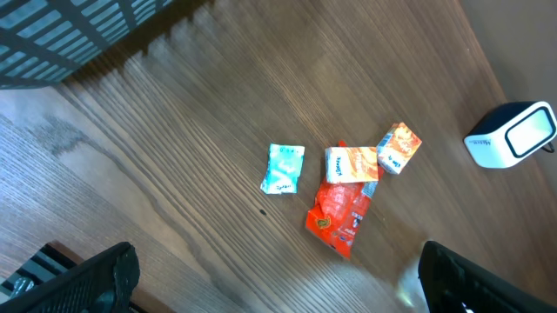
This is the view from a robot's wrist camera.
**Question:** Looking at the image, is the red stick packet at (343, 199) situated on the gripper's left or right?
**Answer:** Right

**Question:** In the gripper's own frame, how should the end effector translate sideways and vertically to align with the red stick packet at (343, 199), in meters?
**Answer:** Right 0.098m, down 0.176m

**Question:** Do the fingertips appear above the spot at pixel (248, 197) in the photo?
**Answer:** No

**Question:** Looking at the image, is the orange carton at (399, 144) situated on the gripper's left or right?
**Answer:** Right

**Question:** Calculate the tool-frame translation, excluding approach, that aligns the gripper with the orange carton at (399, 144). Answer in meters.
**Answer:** Right 0.199m, down 0.115m

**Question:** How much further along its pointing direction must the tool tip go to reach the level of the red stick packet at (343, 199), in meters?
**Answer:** 0.289m

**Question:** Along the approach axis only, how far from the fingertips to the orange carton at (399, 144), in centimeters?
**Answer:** 35.9cm

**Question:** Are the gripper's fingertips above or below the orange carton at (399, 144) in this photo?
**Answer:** Below

